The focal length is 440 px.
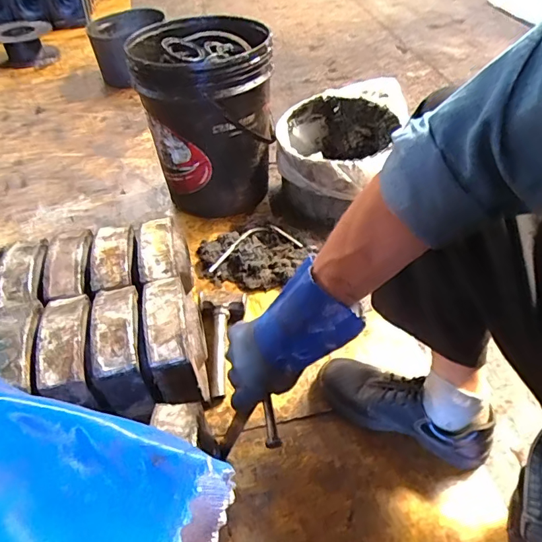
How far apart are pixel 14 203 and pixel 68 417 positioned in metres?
1.338

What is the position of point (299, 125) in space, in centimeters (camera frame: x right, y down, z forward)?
(7.8, -39.9, 121.1)

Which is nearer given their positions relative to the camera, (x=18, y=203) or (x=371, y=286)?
(x=371, y=286)

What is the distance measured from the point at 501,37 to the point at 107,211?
6.732ft

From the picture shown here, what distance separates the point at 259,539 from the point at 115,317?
38.8 centimetres

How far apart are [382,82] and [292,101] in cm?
81.2

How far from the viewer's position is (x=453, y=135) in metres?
0.365

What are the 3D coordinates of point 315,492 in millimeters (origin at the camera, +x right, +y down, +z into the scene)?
(68, 341, 684)

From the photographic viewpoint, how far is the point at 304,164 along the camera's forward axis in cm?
101.0

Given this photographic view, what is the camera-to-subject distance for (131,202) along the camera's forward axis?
126.4 cm

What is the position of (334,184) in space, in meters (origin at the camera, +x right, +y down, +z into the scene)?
(0.143, -0.195, 0.997)

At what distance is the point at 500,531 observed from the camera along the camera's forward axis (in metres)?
0.643

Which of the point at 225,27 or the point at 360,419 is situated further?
the point at 225,27

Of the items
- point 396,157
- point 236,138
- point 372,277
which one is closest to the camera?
point 396,157

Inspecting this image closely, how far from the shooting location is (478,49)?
2.042 meters

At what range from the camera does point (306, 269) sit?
509mm

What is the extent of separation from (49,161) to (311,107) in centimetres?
89.5

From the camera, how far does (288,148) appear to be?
1.052 m

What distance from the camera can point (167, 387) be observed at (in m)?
0.694

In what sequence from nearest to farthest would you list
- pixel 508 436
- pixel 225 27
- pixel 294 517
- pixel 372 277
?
pixel 372 277
pixel 294 517
pixel 508 436
pixel 225 27

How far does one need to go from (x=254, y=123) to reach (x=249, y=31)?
38.0 cm

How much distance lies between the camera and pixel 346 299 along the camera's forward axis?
0.485m

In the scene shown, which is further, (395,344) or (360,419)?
(395,344)
